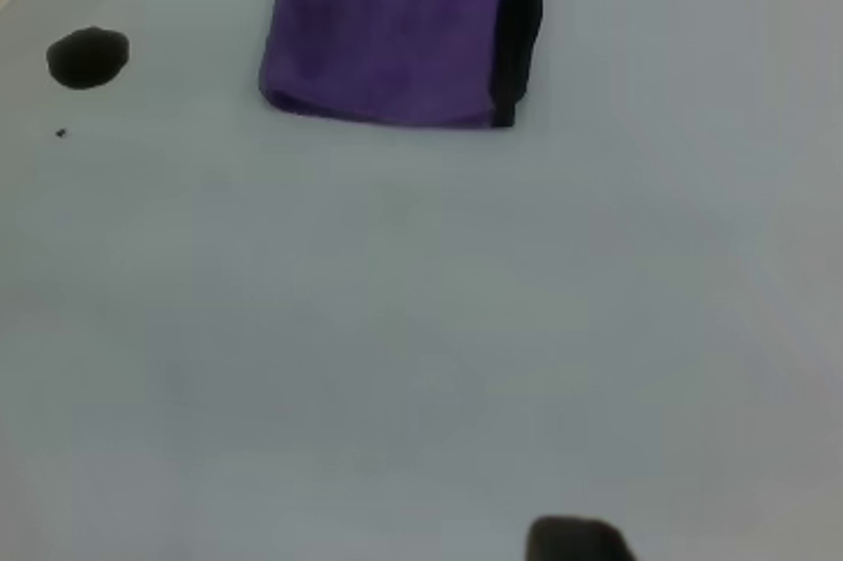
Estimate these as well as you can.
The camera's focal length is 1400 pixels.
[request] Which direction, right or left as seen in the image, should the coffee stain be nudged to get it farther from the purple rag?
[reply] Left.
[request] If the wrist camera were aimed at the coffee stain, which way should it pan to aim at the purple rag, left or right?
[reply] Right.
[request] If a lid made to fit the coffee stain were put over the purple rag, would it be too small?
[reply] Yes.
[request] Would a sleeve tailored to the coffee stain be too loose on the purple rag?
[reply] No.
